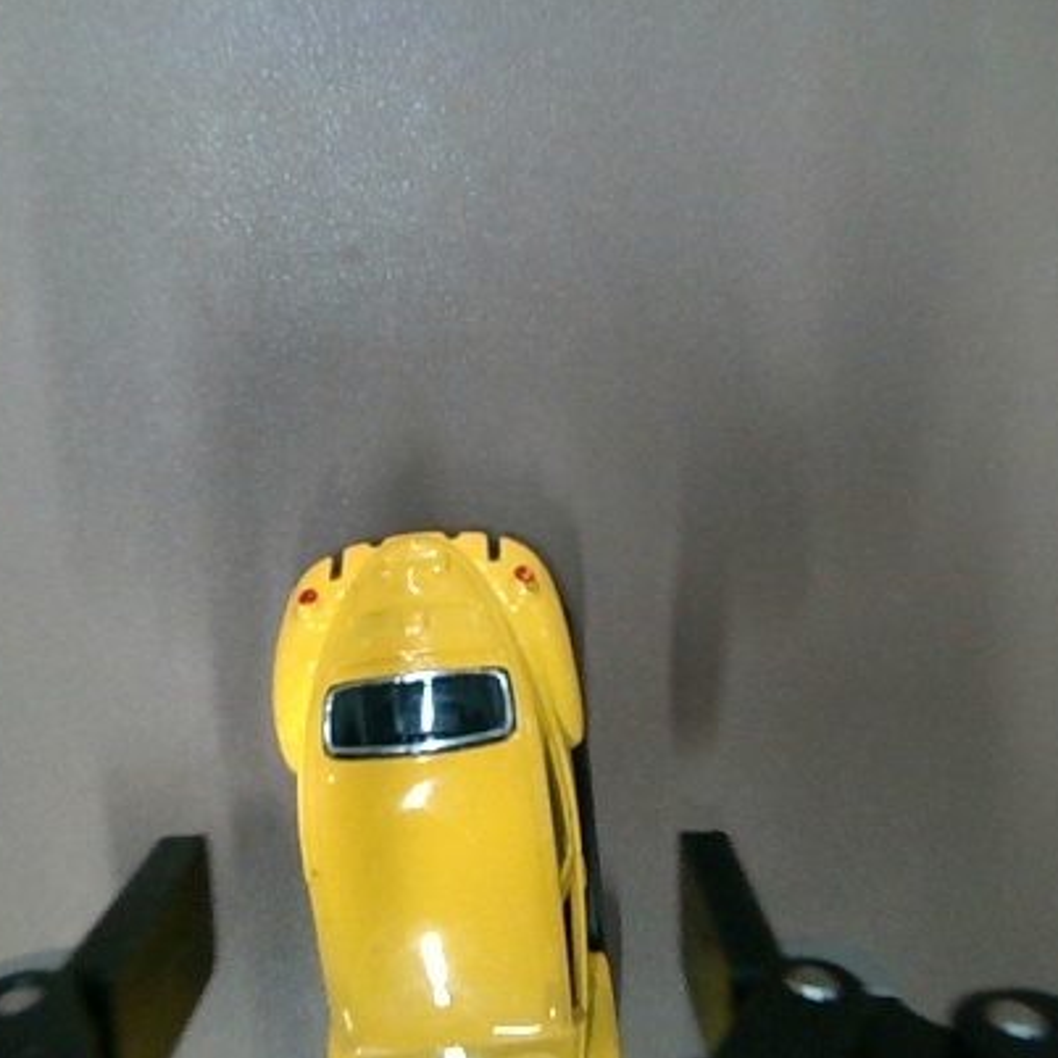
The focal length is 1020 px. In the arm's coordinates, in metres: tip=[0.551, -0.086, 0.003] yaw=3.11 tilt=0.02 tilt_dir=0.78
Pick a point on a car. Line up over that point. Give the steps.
Car: pixel (446, 846)
Spot straight below the gripper: (447, 864)
Gap right in the image ≈ 0.001 m
Gap up in the image ≈ 0.013 m
Image right, in the arm's axes = (cos(yaw), sin(yaw)) = (cos(3.11), sin(3.11)) = (-1.000, 0.032)
Image up, in the arm's axes = (-sin(yaw), cos(yaw)) = (-0.032, -1.000)
Move = gap right × image right + gap up × image up = 0.001 × (-1.000, 0.032) + 0.013 × (-0.032, -1.000) = (-0.001, -0.013) m
New position = tip + move = (0.551, -0.086) + (-0.001, -0.013) = (0.550, -0.099) m
Distance to move = √((-0.001)² + (-0.013)²) = 0.013 m
Lined up before the move (within 0.02 m)? 0.013 < 0.02, so yes
